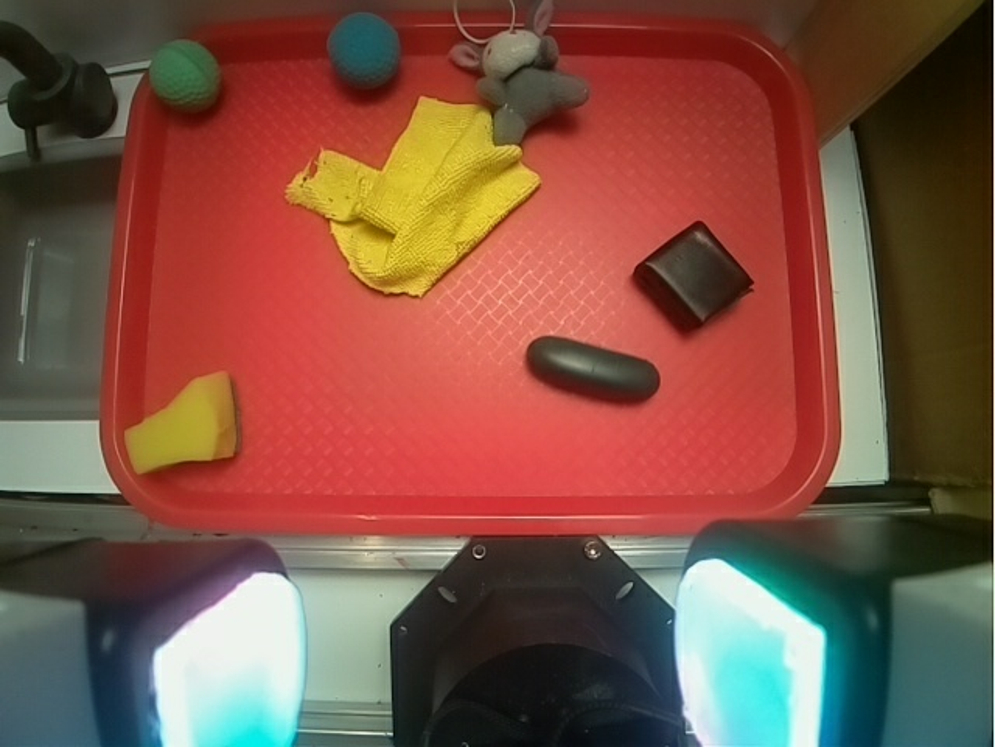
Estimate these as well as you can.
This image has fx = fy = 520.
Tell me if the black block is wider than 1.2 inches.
Yep

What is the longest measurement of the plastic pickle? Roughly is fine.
3 inches

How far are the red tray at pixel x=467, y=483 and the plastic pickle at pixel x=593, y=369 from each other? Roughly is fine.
4 inches

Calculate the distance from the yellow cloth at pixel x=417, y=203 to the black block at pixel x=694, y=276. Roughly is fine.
6 inches

